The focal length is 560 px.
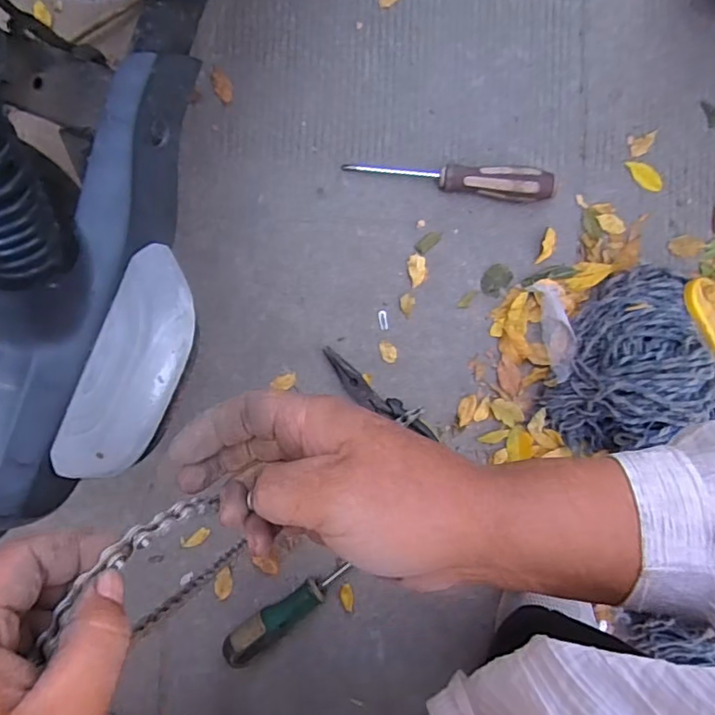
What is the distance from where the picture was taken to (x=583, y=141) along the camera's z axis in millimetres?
580

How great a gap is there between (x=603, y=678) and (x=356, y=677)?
41.5 cm

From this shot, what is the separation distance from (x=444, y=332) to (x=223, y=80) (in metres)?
0.341

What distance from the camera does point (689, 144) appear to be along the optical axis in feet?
1.898

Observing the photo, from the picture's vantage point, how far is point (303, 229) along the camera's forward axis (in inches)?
22.19

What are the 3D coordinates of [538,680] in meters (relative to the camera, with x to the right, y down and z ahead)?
(0.071, 0.127, 0.220)

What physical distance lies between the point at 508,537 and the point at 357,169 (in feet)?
1.443

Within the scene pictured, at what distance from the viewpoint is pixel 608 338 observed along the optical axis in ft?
1.738

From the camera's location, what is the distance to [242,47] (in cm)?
57.0

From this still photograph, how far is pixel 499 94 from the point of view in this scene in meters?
0.570

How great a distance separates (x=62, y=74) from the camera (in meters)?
0.327

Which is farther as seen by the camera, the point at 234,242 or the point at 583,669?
the point at 234,242

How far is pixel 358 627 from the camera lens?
55.4cm

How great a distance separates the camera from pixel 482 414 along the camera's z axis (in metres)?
0.559

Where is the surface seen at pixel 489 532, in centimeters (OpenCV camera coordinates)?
(5.0, 6.6, 21.0)

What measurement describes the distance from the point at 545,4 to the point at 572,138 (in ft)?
0.464

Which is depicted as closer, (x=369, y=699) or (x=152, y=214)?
(x=152, y=214)

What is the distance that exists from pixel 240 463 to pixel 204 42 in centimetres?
48.5

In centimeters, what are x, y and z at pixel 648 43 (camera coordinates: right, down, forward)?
(30.2, -32.5, 58.0)

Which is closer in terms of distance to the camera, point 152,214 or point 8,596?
point 8,596

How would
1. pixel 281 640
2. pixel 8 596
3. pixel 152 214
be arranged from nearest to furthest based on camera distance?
pixel 8 596 < pixel 152 214 < pixel 281 640

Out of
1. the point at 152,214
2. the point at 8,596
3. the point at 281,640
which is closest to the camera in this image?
the point at 8,596
